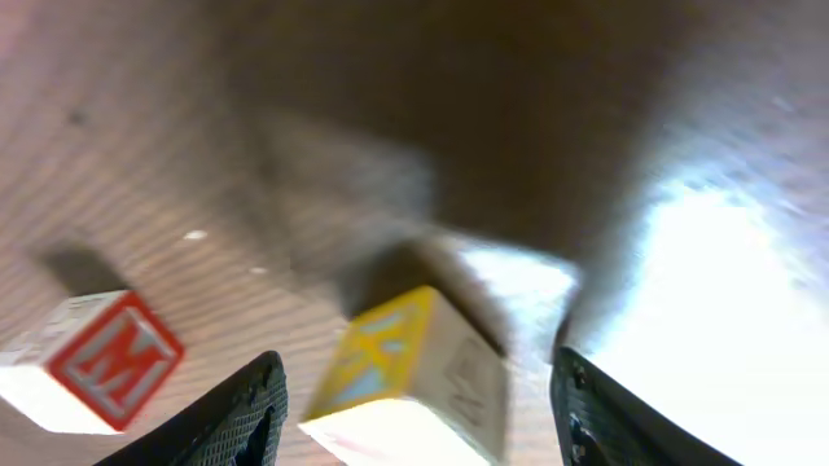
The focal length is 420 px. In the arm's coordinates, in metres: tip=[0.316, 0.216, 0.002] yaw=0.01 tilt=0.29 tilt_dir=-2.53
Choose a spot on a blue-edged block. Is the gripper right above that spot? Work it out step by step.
Blue-edged block: at (415, 376)
Spot straight below the gripper: (409, 385)
Gap right in the image ≈ 0.004 m
Gap up in the image ≈ 0.018 m
Image right, in the arm's axes = (cos(yaw), sin(yaw)) = (cos(0.01), sin(0.01)) = (1.000, 0.010)
Image up, in the arm's axes = (-sin(yaw), cos(yaw)) = (-0.010, 1.000)
Move = gap right × image right + gap up × image up = 0.004 × (1.000, 0.010) + 0.018 × (-0.010, 1.000) = (0.004, 0.018) m
Goal = tip + move = (0.316, 0.216) + (0.004, 0.018) = (0.320, 0.234) m
Length of the move = √(0.004² + 0.018²) = 0.018 m
Lined up (within 0.02 m)? 0.018 < 0.02, so yes
